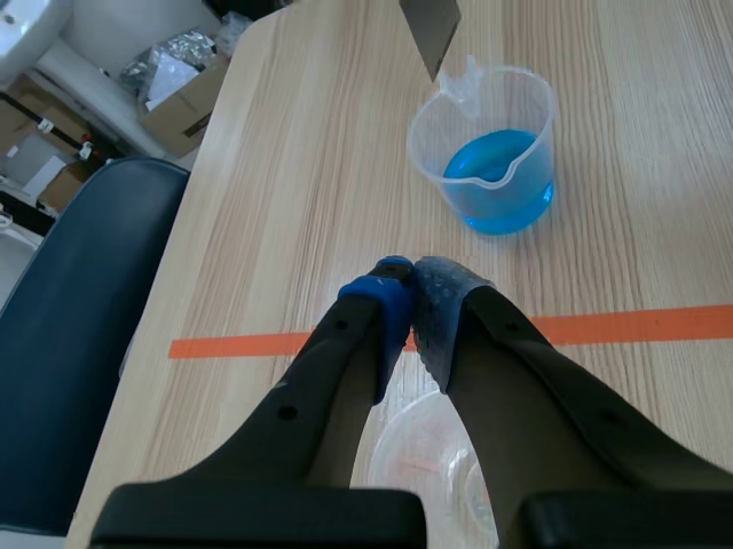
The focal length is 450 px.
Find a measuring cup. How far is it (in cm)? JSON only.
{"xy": [479, 140], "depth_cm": 34.4}
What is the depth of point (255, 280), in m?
0.438
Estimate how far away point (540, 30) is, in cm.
41.7
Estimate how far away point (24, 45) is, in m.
1.653
